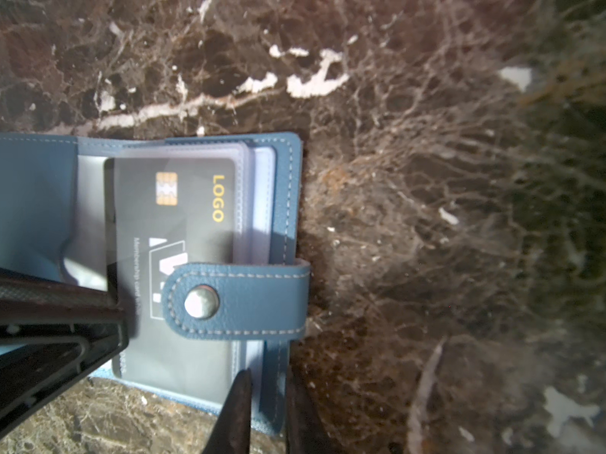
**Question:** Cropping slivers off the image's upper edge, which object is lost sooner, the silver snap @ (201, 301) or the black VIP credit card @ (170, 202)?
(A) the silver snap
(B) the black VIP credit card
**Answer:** B

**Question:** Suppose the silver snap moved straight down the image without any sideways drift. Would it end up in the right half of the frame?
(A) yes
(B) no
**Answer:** B

